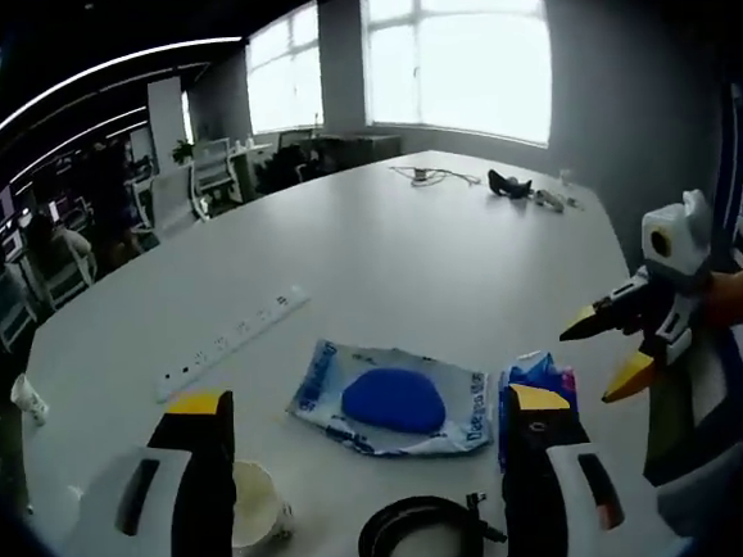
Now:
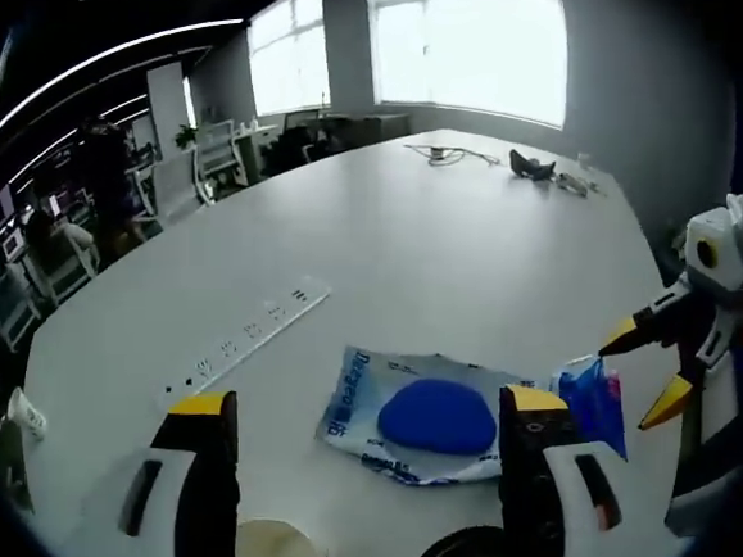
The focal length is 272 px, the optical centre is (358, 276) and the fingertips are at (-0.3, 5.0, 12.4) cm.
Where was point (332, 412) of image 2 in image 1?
[303, 392]
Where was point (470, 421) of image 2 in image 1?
[420, 404]
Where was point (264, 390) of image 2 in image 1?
[250, 375]
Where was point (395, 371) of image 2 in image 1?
[359, 361]
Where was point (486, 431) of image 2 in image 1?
[436, 413]
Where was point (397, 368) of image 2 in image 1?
[360, 359]
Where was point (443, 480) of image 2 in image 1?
[395, 452]
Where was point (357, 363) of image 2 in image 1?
[326, 353]
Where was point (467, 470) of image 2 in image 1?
[419, 445]
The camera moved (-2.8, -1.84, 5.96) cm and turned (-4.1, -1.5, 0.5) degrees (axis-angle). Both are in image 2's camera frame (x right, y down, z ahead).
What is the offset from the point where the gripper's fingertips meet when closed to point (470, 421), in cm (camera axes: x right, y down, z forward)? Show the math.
In image 1: (420, 404)
Lens distortion: too large to triangulate
Estimated depth ~ 21.1 cm
Right of the camera ~ 10.3 cm
Down from the camera ~ 13.4 cm
From the fingertips = (right, down, depth) - fingertips = (10.3, 13.4, 21.1) - (-0.3, 5.0, 12.4) = (10.6, 8.4, 8.7) cm
If I closed now, would that point be between the fingertips? no
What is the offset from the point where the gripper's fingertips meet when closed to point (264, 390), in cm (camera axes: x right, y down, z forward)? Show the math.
In image 1: (250, 375)
Lens distortion: large, but it mostly cancels out here
Without the rotation = (250, 375) rotated by (4.1, 1.5, -0.5) degrees = (261, 354)
Shift in y = 354 - 390 = -36 px
Pixels from centre = 354 - 276 = 78 px
Depth = (focal length * move down - pixels from centre * move ahead) / shift = (272 * (-1.84) - 78 * 5.96) / (-36) = (-500.48 - 464.88) / (-36) = -965.36 / (-36) = 26.8 cm
Right of the camera ~ -10.4 cm
Down from the camera ~ 12.6 cm
From the fingertips = (right, down, depth) - fingertips = (-10.4, 12.6, 26.8) - (-0.3, 5.0, 12.4) = (-10.1, 7.6, 14.4) cm
If I closed now, would that point be between the fingertips? no
